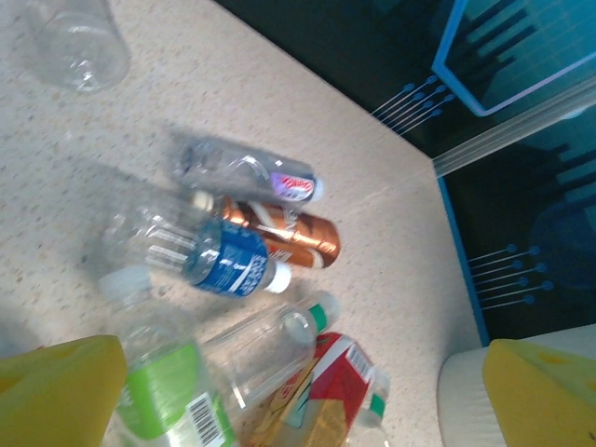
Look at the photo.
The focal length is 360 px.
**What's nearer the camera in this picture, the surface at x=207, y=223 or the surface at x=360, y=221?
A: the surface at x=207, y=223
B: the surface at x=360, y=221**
A: the surface at x=207, y=223

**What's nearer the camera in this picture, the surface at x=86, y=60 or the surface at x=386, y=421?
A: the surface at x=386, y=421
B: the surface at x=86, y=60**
B: the surface at x=86, y=60

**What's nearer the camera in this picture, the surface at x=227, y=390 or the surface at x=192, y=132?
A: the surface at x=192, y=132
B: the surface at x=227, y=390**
B: the surface at x=227, y=390

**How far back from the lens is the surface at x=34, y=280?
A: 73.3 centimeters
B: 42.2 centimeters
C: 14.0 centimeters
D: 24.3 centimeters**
D: 24.3 centimeters

